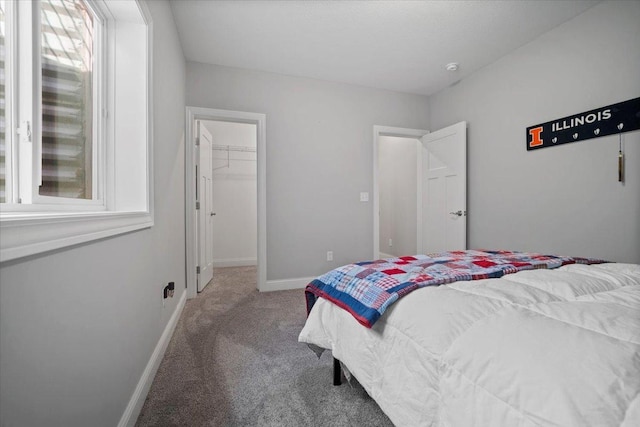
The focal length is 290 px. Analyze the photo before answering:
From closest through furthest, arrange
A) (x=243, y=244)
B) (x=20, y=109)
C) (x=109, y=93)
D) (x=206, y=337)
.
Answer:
(x=20, y=109) → (x=109, y=93) → (x=206, y=337) → (x=243, y=244)

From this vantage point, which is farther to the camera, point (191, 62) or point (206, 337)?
point (191, 62)

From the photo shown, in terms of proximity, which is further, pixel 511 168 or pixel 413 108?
pixel 413 108

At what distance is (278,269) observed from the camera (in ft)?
10.6

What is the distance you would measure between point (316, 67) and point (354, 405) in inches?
121

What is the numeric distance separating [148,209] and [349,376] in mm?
1325

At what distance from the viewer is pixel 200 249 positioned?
127 inches

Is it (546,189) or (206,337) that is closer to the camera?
(206,337)

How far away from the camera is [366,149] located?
3.59 metres

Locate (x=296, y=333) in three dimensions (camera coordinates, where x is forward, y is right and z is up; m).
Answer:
(2.13, -0.17, -0.89)

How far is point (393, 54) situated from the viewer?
289 cm

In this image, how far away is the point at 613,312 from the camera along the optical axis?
0.74m

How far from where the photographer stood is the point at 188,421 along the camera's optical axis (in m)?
1.24

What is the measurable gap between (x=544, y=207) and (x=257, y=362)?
269cm

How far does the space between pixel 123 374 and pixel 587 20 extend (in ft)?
12.3

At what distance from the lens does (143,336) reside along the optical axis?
1.42 meters

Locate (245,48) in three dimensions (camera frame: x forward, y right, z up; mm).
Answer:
(2777, -716, 1585)

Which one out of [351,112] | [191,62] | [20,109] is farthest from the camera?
[351,112]

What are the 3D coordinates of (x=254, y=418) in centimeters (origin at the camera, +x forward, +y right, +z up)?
(126, -29, -89)

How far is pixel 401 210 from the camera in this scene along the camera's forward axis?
4.61 metres

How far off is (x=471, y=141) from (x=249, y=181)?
3292mm

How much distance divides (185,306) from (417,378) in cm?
245

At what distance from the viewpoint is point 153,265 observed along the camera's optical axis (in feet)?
5.31
